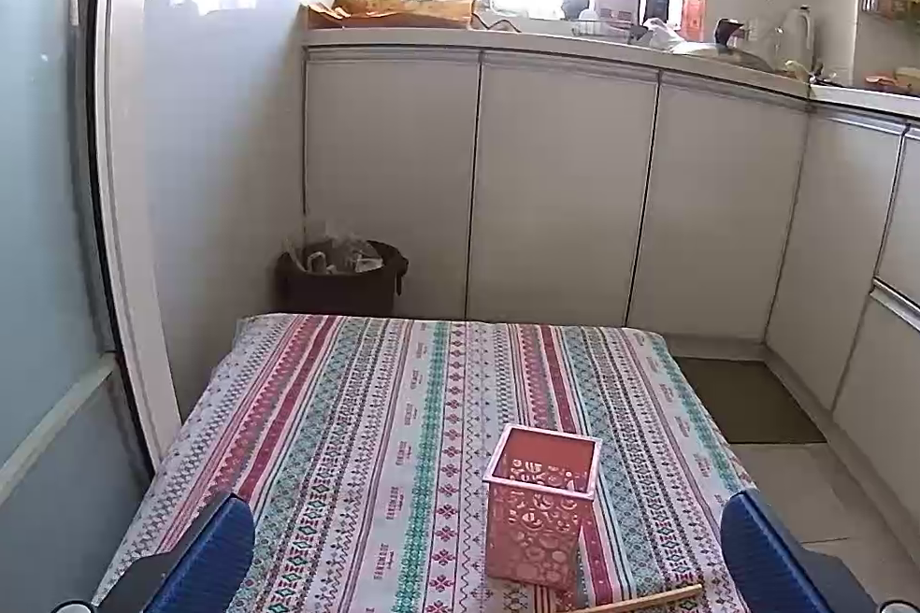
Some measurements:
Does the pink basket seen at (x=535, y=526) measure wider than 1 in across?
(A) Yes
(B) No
A
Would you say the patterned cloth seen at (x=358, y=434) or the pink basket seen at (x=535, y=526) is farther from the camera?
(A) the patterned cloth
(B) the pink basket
A
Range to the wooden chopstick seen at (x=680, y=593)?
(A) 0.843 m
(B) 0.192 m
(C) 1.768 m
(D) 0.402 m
D
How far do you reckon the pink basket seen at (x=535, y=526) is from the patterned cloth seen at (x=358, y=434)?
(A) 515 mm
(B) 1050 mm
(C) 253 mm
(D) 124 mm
C
